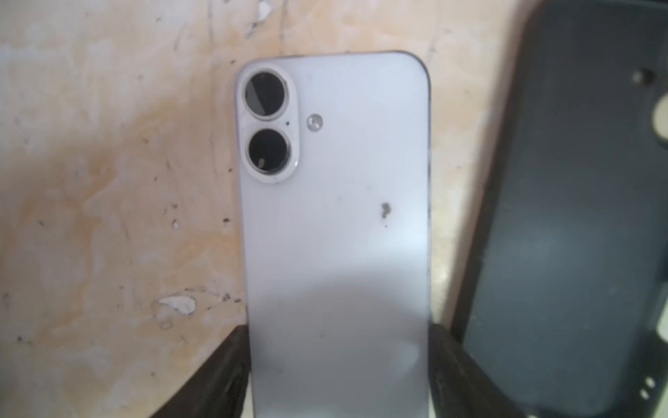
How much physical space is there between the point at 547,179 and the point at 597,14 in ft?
0.175

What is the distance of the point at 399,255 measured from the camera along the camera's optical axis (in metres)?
0.091

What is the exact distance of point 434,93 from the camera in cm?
8.8

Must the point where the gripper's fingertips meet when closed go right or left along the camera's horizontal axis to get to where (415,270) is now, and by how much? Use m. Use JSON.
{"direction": "right", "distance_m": 0.030}

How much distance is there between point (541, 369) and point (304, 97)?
133 mm

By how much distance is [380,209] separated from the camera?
0.291 ft

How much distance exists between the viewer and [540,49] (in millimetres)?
80

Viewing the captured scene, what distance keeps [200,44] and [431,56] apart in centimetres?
8.9

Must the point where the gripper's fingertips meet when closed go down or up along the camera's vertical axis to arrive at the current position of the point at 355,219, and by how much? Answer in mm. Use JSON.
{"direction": "up", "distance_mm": 46}

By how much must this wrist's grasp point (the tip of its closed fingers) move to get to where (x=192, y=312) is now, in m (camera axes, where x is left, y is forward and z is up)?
(0.063, 0.009, 0.008)

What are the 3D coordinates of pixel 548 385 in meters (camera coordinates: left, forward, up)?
(-0.082, 0.092, -0.066)

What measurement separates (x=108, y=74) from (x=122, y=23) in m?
0.020

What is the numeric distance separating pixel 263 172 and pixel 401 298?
0.070 meters

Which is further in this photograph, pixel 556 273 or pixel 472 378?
pixel 556 273

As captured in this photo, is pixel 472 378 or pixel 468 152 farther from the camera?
pixel 468 152

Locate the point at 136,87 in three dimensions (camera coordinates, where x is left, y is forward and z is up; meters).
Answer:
(0.083, 0.096, 0.045)

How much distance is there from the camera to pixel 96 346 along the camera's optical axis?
0.107 m

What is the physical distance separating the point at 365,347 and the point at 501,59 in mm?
114

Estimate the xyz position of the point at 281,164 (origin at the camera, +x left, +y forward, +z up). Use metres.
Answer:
(0.021, 0.086, 0.015)

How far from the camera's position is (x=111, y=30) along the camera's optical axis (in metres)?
0.094

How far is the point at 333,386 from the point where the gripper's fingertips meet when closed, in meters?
0.019

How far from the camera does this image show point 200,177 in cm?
9.7

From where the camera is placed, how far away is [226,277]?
10.0 centimetres

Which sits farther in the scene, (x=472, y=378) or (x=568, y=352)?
(x=568, y=352)

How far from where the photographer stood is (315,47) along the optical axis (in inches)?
3.53
